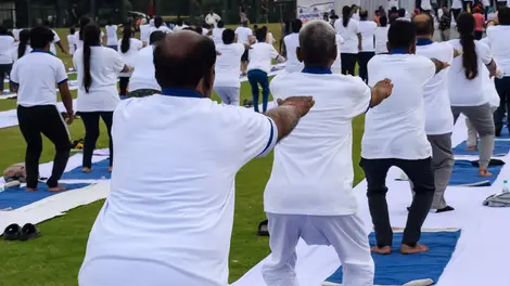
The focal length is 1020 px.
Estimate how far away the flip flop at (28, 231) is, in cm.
913.3
